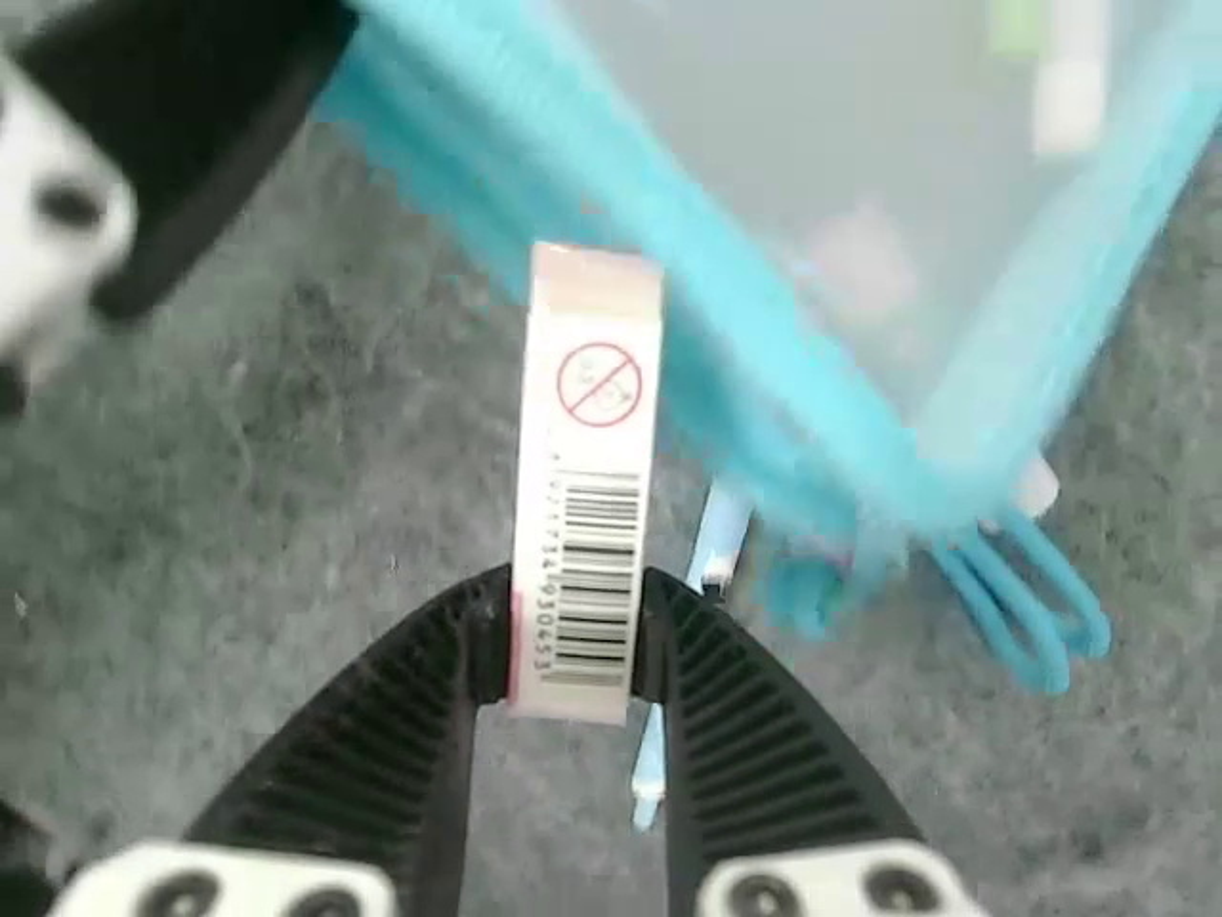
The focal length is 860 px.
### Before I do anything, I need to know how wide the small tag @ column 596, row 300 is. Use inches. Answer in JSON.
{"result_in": 0.6}

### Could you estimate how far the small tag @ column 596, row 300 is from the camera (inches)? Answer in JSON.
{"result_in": 3.9}

